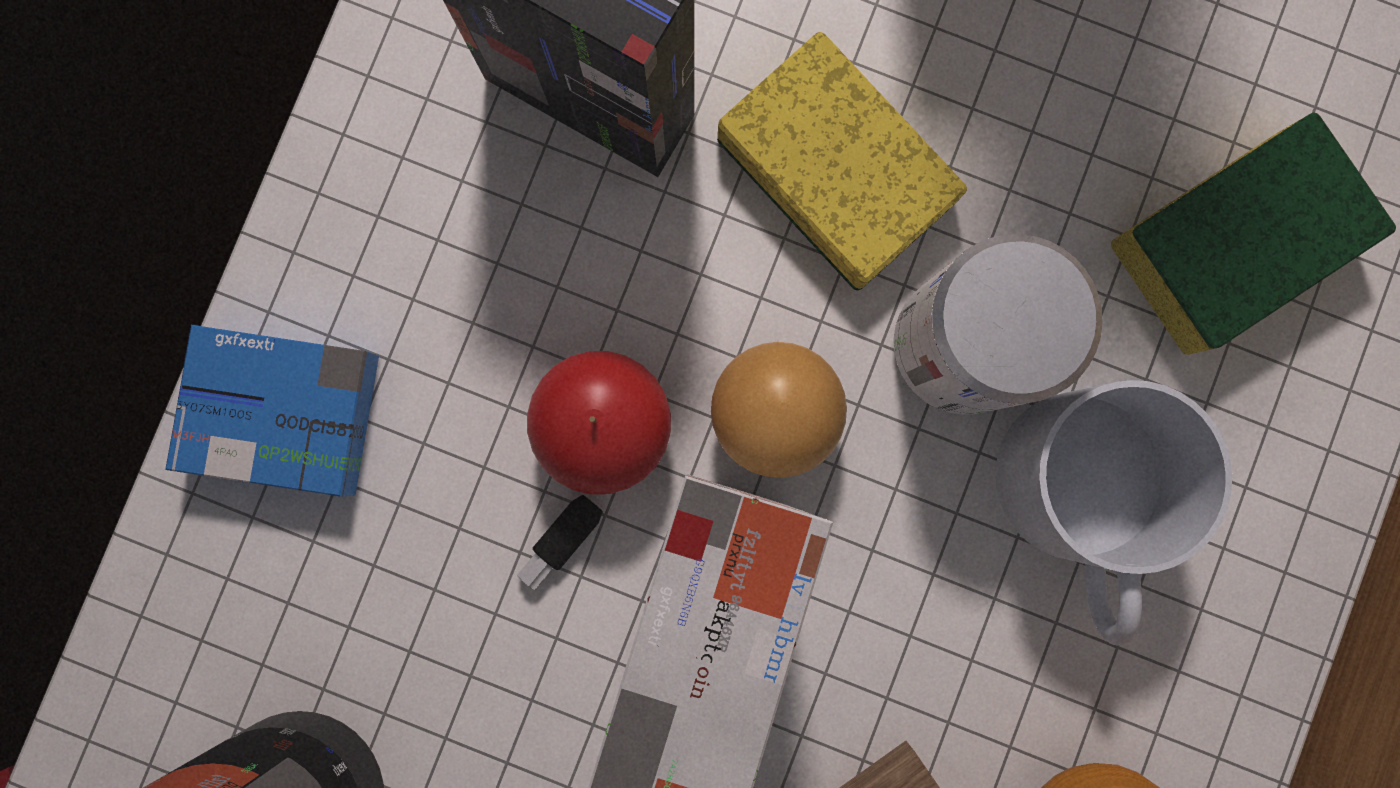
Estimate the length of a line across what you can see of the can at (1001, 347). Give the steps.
True span: about 7.2 cm
Edge pixels: (980, 242), (1013, 405)
Span in pixels = sqrt((1013 - 980)^2 + (405 - 242)^2) = 166 px
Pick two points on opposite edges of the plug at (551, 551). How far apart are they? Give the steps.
True span: about 5.3 cm
Edge pixels: (525, 583), (592, 503)
Span in pixels = sqrt((592 - 525)^2 + (583 - 503)^2) = 104 px
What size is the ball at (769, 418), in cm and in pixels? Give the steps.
True span: about 6.4 cm
Edge pixels: (731, 457), (826, 362)
Span in pixels = sqrt((826 - 731)^2 + (457 - 362)^2) = 134 px
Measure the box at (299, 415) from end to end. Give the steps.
True span: about 9.2 cm
Edge pixels: (178, 397), (366, 425)
Span in pixels = sqrt((366 - 178)^2 + (425 - 397)^2) = 190 px
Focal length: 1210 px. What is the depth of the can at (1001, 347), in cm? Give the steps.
Depth = focal length * true span / span in pixels = 1210 * 7.2 / 166 = 52.5 cm
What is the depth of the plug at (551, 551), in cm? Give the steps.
Depth = focal length * true span / span in pixels = 1210 * 5.3 / 104 = 61.7 cm
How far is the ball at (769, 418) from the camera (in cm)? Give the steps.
Depth = focal length * true span / span in pixels = 1210 * 6.4 / 134 = 57.8 cm
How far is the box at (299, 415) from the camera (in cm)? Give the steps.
Depth = focal length * true span / span in pixels = 1210 * 9.2 / 190 = 58.6 cm
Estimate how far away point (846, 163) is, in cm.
60.4
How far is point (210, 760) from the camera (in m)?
0.51
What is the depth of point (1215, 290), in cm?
59.3
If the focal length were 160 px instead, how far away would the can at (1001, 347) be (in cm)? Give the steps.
Depth = focal length * true span / span in pixels = 160 * 7.2 / 166 = 6.9 cm
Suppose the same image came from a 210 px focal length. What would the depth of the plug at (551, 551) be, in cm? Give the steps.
Depth = focal length * true span / span in pixels = 210 * 5.3 / 104 = 10.7 cm
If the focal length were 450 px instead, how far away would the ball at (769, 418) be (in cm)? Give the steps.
Depth = focal length * true span / span in pixels = 450 * 6.4 / 134 = 21.5 cm
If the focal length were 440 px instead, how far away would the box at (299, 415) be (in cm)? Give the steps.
Depth = focal length * true span / span in pixels = 440 * 9.2 / 190 = 21.3 cm
